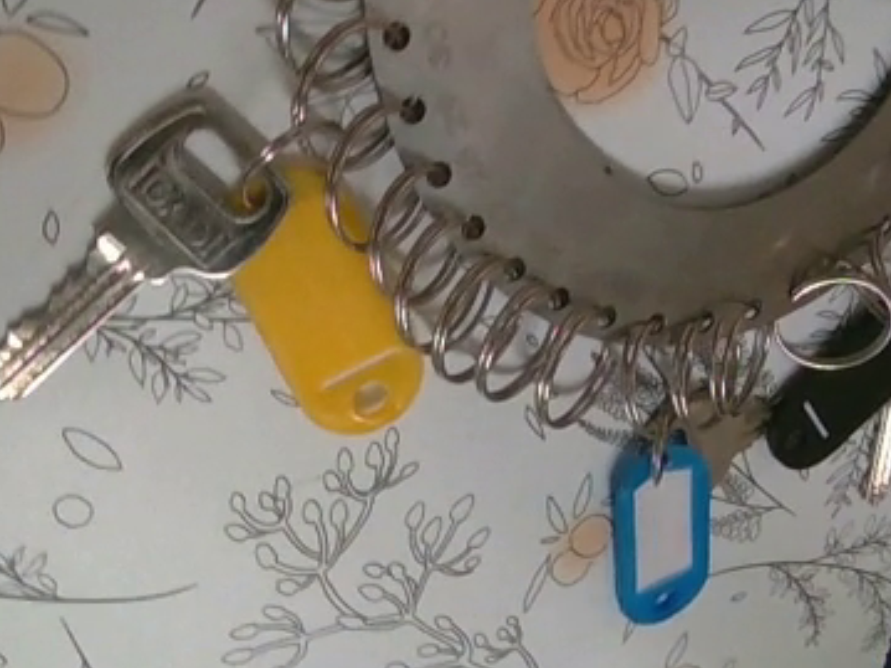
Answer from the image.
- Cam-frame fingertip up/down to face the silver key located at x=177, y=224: Up
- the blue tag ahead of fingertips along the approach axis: 9 cm
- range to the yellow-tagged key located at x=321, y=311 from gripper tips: 7 cm
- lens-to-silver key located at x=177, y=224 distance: 14 cm
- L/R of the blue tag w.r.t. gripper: Right
